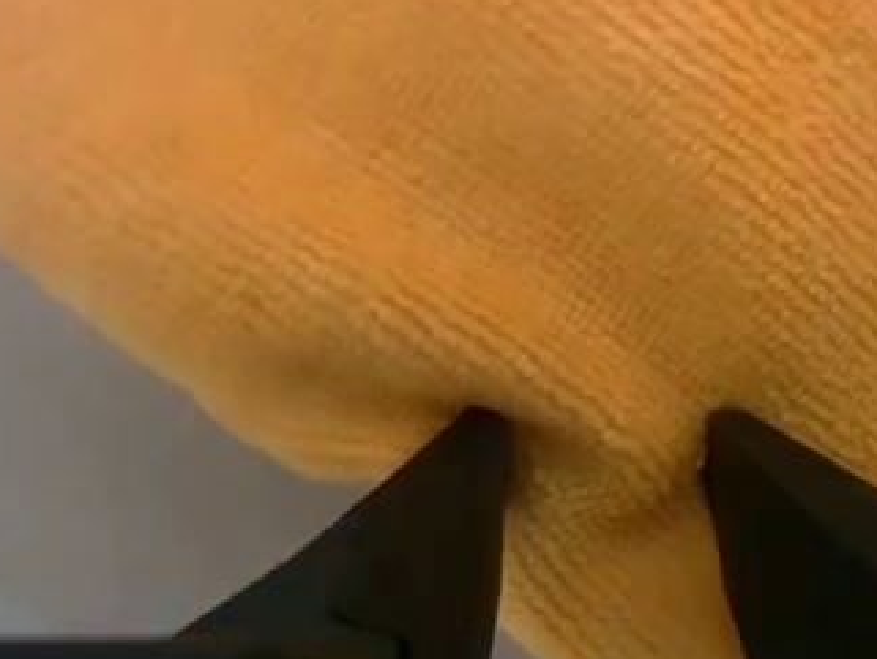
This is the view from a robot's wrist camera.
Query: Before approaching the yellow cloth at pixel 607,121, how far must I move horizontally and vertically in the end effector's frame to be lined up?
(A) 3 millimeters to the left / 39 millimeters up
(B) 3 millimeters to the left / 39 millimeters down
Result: A
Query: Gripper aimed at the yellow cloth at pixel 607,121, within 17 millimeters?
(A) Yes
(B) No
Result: B
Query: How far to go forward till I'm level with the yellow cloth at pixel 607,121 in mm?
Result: 7 millimeters.
